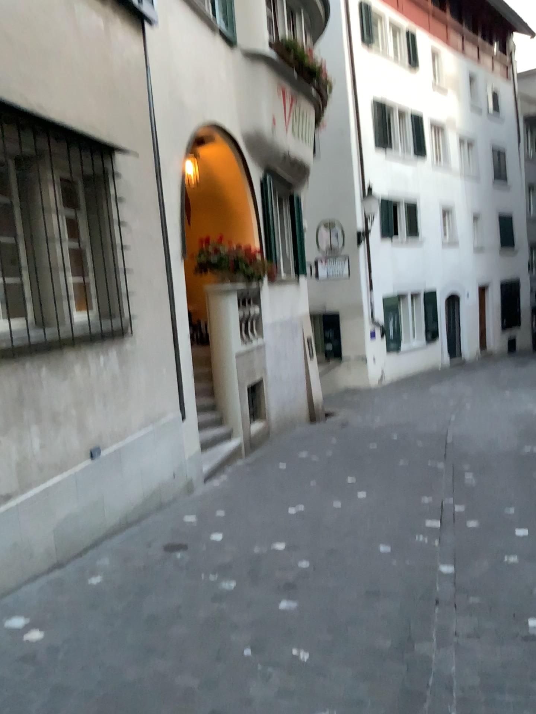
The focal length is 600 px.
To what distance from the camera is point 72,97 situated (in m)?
4.35

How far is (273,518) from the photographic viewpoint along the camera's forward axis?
16.1 feet

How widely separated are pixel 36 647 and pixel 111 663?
429 mm

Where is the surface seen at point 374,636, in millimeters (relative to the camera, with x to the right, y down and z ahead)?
(529, 1415, 2934)

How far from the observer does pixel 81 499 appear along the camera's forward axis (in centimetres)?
416

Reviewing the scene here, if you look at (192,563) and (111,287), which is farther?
(111,287)

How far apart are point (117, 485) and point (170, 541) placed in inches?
24.6

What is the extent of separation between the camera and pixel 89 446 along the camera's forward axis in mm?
4320

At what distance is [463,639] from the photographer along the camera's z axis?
287 cm

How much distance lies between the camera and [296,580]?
12.0 feet

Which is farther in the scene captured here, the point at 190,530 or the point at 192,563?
the point at 190,530

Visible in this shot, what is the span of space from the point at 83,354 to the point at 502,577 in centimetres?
315

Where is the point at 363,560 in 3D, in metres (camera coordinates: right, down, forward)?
(0.64, 1.42, 3.99)

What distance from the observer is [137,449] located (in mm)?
4988

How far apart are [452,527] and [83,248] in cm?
349

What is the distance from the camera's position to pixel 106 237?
4.75 meters

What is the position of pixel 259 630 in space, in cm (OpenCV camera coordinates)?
(-4, 142, 300)

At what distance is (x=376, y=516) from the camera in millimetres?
4883

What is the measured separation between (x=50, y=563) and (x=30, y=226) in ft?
7.05

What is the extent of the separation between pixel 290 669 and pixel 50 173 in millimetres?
3322
